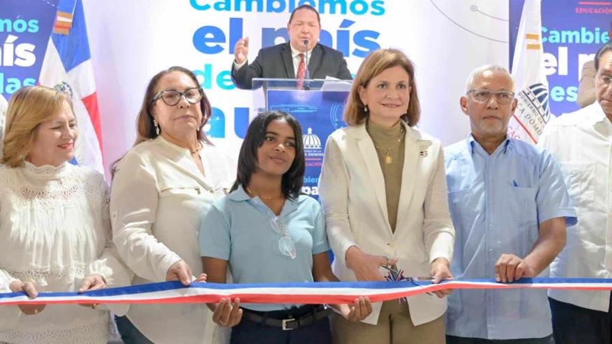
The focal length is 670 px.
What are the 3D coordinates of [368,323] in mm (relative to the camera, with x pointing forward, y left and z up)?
(3164, -296, -716)

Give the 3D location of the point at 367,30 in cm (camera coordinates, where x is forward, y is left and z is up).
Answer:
(683, -62, 145)

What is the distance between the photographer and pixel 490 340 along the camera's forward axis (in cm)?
356

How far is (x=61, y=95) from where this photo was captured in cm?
339

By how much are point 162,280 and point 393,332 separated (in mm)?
1129

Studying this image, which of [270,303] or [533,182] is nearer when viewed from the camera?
[270,303]

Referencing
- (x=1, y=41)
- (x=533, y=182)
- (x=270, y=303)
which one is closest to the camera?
(x=270, y=303)

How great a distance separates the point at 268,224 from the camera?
3225 millimetres

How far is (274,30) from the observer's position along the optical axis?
674 centimetres

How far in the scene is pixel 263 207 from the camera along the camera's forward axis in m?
3.26

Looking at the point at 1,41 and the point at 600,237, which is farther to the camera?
the point at 1,41

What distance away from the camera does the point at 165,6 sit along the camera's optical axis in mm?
6688

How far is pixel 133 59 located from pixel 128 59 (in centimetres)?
5

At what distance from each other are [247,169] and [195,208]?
325mm

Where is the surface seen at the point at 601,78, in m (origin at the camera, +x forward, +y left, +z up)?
(3.96, -1.75, 0.56)

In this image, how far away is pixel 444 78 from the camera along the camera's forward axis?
6934 millimetres

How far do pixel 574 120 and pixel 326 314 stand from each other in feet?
6.45

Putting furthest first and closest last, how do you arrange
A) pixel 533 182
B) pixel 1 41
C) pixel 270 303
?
pixel 1 41 → pixel 533 182 → pixel 270 303

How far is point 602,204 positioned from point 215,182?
218 centimetres

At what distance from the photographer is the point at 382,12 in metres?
6.88

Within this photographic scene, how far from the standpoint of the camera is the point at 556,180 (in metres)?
3.65

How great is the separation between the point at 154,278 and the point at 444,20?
480 centimetres
